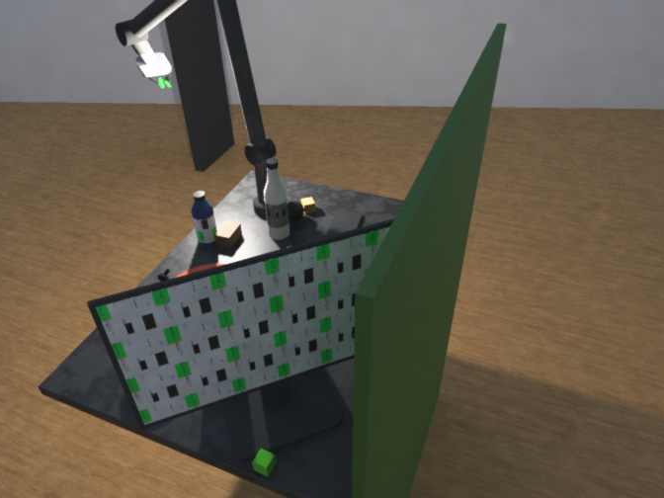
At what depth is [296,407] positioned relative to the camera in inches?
40.87

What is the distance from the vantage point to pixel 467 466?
187.5 centimetres

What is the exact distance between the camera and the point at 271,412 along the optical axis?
1.030 metres

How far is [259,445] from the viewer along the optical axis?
3.202 ft

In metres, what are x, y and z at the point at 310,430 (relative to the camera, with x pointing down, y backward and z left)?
(0.341, -0.999, 0.041)

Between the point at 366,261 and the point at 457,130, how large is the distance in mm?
257

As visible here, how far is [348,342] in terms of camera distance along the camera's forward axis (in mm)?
1006

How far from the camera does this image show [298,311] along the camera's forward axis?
0.904 meters

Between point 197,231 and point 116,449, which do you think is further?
point 116,449

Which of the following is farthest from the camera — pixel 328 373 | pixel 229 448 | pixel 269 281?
pixel 328 373

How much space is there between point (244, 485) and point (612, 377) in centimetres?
148.8

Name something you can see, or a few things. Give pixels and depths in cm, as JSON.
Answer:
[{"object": "monitor", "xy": [243, 340], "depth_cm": 89.2}, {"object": "ball", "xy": [294, 209], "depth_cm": 150.3}, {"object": "bottle", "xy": [204, 220], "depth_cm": 139.4}, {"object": "cube", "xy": [264, 462], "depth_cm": 92.8}]

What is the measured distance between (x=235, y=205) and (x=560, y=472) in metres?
1.428

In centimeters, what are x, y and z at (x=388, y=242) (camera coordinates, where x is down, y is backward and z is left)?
(-0.7, -61.3, -6.5)

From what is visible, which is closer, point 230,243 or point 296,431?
point 296,431

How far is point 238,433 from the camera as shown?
0.995 m

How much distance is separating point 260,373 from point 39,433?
4.934 feet

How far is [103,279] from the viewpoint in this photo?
2666 mm
